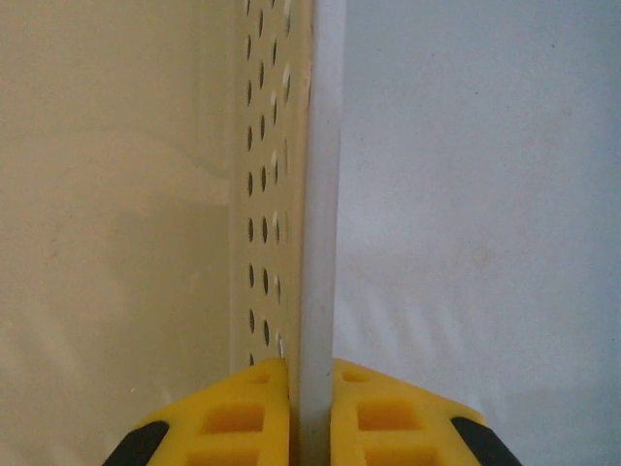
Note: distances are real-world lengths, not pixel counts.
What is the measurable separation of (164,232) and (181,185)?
0.67 inches

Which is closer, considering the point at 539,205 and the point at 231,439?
the point at 231,439

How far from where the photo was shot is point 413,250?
0.514 ft

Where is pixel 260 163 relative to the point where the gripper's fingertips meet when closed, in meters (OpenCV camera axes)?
(-0.012, -0.053, 0.004)

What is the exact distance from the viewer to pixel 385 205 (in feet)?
0.501

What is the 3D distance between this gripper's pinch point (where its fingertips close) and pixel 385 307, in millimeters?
69

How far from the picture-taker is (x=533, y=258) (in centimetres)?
17.4

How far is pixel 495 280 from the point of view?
169 millimetres

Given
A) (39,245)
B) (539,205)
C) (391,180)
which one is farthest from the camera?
(539,205)

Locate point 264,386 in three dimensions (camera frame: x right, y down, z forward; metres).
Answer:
(-0.008, 0.030, 0.075)

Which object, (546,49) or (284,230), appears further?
(546,49)

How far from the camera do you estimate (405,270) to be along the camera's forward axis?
15.6 cm

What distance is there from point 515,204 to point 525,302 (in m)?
0.045

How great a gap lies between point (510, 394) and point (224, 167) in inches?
6.35

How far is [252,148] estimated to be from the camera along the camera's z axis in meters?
0.107

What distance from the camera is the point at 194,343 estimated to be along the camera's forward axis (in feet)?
0.438

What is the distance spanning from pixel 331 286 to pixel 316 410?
0.073 feet

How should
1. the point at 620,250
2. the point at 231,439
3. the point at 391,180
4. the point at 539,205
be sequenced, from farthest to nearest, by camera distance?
the point at 620,250 → the point at 539,205 → the point at 391,180 → the point at 231,439

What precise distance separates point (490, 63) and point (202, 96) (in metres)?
0.127

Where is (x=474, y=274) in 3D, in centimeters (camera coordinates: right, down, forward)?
(7.4, 1.7, 16.6)

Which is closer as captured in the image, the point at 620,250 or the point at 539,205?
the point at 539,205

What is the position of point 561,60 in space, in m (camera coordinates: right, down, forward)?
(0.121, -0.082, 0.178)

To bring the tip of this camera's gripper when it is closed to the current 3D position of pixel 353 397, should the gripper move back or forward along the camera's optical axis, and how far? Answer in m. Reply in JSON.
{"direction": "back", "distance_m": 0.022}

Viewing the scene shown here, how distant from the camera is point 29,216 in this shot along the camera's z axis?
119 millimetres

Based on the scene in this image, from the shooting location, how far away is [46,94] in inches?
4.66

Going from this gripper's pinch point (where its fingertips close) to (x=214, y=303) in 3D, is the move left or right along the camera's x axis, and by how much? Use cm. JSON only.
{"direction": "left", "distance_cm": 3.3}

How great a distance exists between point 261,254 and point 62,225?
0.071 metres
